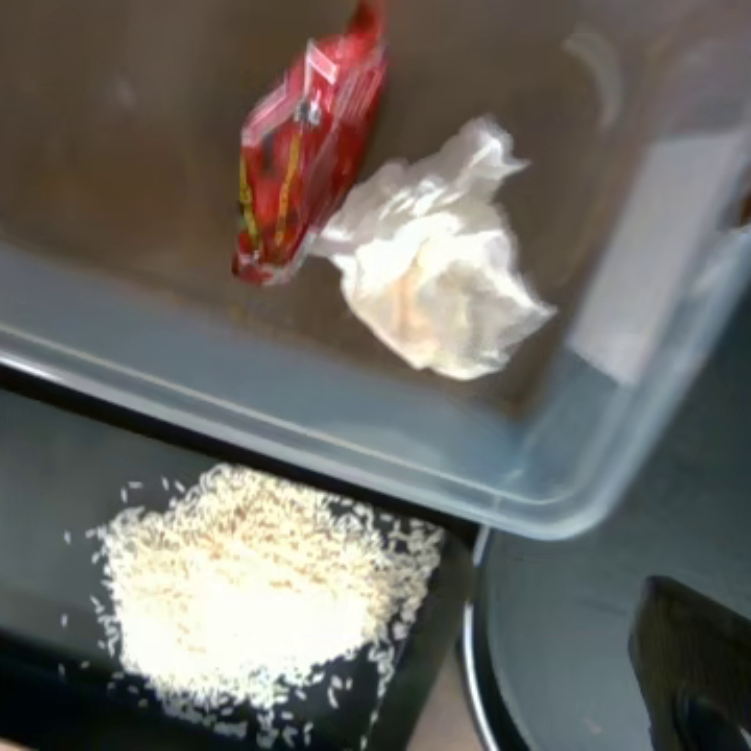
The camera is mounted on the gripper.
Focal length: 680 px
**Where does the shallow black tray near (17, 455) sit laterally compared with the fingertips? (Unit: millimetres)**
146 millimetres left, roughly.

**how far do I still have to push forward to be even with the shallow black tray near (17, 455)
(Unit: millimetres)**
216 millimetres or so.

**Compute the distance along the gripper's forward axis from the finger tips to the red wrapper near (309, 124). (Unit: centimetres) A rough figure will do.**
Close to 19 centimetres.

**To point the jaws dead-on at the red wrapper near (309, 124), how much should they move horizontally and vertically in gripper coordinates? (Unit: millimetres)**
Move the gripper 1 millimetre right and 47 millimetres up.

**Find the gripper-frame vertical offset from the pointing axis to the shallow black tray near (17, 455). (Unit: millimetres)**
It's 113 millimetres down in the gripper's frame.

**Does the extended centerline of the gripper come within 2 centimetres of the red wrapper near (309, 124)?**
Nope

